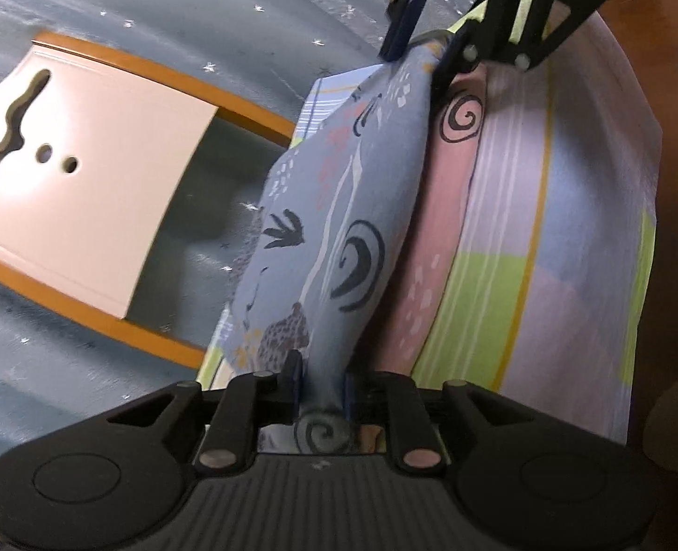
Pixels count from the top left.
How far is the pastel striped folded fabric @ (538, 239) away from the spot at (333, 41)?
about 23.8 inches

How far away does the pastel striped folded fabric @ (538, 239) sit from the point where this was shot?
about 4.7 inches

Work out how far the spot at (544, 352) is from the camera's viewpoint.
about 4.1 inches

What's the z-distance of the spot at (113, 141) from the camera?
about 14.6 inches

distance the spot at (544, 352) and the spot at (150, 144)
about 18.8 inches

What distance separates the spot at (333, 41) from the camera?
about 21.4 inches

